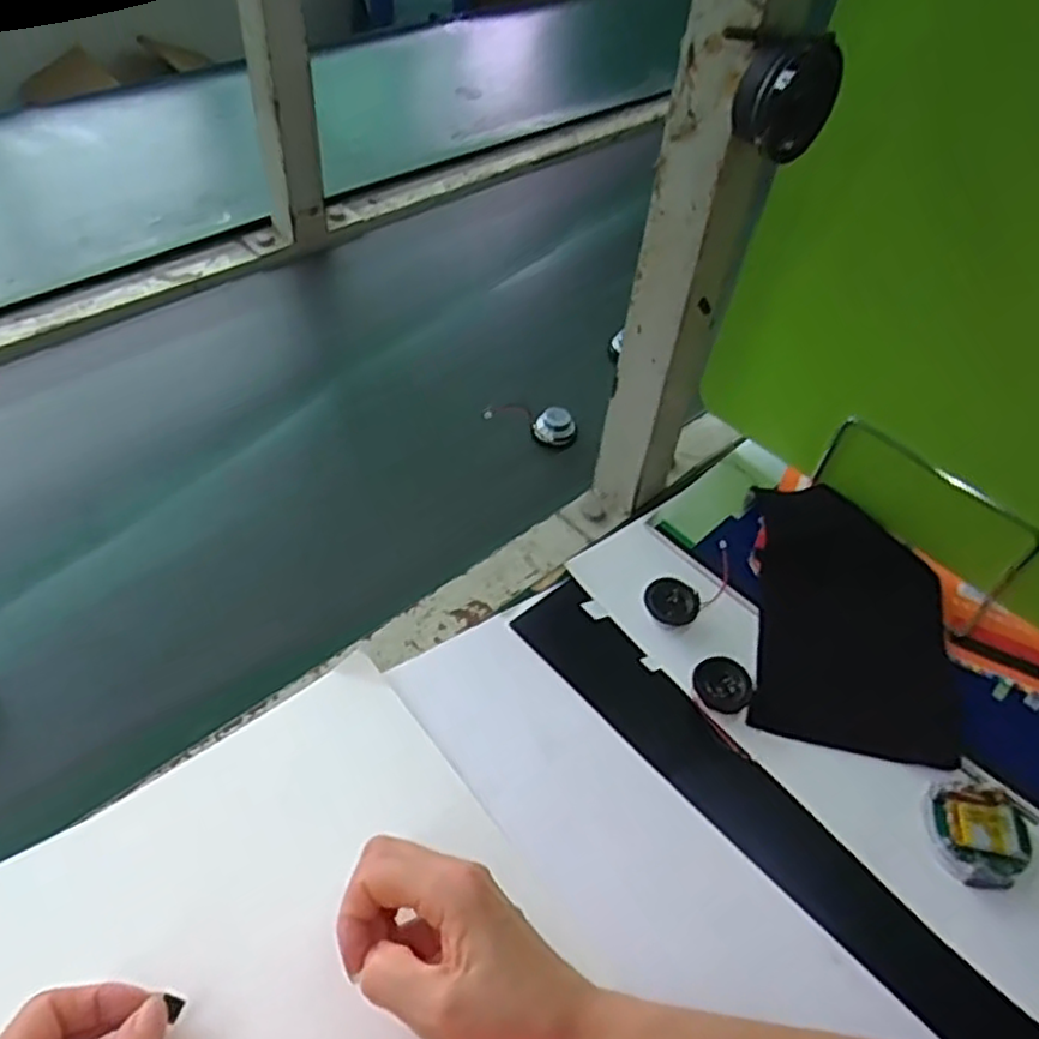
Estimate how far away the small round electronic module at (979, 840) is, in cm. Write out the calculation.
Endpoints: (974, 780), (974, 888)
Physical size ≈ 6.0 cm
Size in pixels = 888 - 780 = 108 px
Focal length ≈ 820 px
Distance = focal length * physical size / size in pixels = 820 * 6.0 / 108 = 45.6 cm
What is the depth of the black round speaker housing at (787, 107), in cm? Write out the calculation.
Endpoints: (785, 37), (785, 165)
Physical size ≈ 6.1 cm
Size in pixels = 165 - 37 = 128 px
Distance = focal length * physical size / size in pixels = 820 * 6.1 / 128 = 39.1 cm
